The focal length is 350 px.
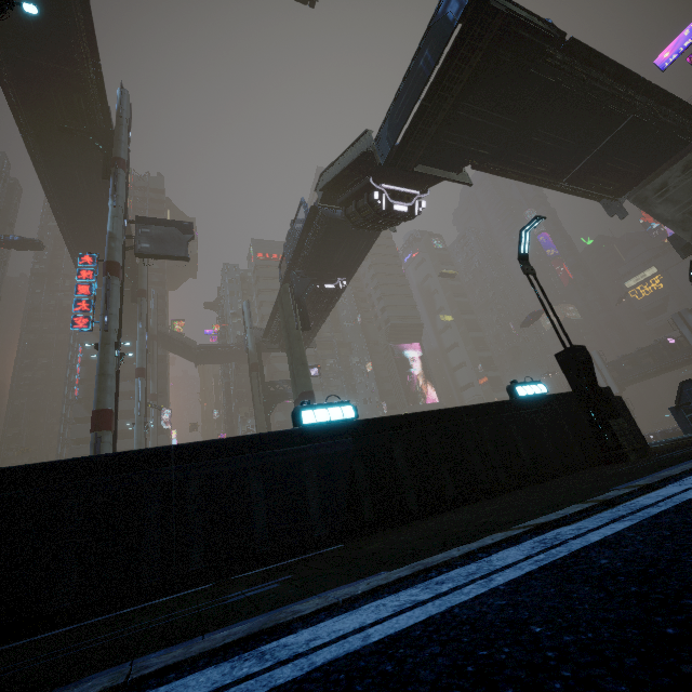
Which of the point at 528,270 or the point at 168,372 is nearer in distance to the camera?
the point at 528,270

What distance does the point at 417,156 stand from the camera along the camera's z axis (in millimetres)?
15273

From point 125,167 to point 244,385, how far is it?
41.1 m

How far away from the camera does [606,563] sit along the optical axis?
6.25 ft

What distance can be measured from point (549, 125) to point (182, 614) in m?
21.2

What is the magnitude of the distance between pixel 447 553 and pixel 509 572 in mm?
962

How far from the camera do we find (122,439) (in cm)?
5162

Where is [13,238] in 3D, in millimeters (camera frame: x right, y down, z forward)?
(-38918, -12593, 40500)

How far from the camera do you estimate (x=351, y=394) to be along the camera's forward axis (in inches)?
2729

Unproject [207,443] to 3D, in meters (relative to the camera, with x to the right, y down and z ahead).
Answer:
(-2.27, 1.60, 5.66)

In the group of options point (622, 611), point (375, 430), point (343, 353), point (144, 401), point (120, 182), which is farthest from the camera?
point (343, 353)

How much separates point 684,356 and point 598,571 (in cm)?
7057

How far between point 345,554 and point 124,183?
2814cm

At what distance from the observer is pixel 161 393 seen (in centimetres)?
5659

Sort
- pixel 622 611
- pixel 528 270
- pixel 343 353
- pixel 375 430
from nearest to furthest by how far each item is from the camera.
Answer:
pixel 622 611 → pixel 375 430 → pixel 528 270 → pixel 343 353

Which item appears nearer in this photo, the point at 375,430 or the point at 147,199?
the point at 375,430

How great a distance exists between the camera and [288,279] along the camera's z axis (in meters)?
28.5

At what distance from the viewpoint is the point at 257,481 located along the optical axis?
555 centimetres

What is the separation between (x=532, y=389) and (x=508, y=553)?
7527mm

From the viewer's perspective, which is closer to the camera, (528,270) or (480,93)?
(528,270)

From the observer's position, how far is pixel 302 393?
832 inches

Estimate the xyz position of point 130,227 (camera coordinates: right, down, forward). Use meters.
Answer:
(-21.78, -11.96, 34.94)

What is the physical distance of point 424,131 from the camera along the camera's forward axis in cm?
1426
